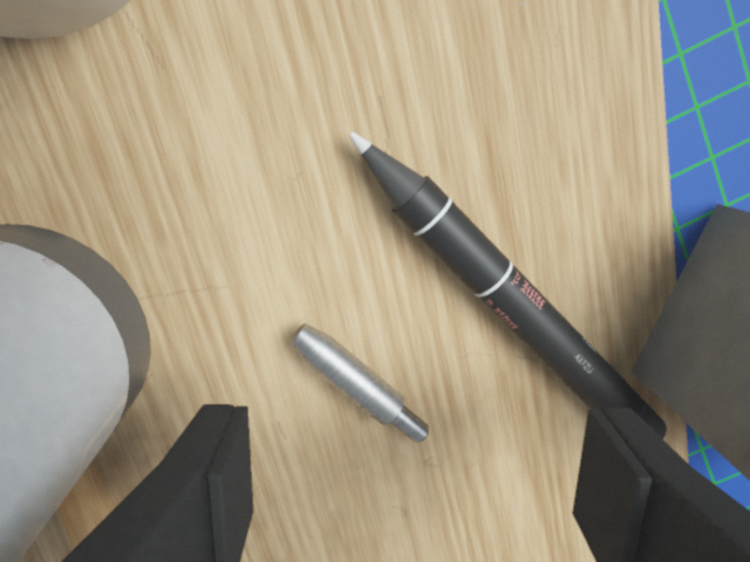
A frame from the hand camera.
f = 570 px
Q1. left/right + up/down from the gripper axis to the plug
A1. left: 1.2 centimetres, then up: 0.2 centimetres

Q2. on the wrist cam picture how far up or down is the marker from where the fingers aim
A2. up: 2.6 centimetres

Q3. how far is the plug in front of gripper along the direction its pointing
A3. 2.8 centimetres

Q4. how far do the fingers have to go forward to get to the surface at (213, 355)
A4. 3.6 centimetres

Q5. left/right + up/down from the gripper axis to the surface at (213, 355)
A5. left: 4.7 centimetres, then up: 0.5 centimetres

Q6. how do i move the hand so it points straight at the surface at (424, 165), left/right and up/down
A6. right: 0.4 centimetres, then up: 5.1 centimetres

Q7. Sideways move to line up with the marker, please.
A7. right: 2.1 centimetres

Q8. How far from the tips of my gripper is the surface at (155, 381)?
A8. 7.1 centimetres

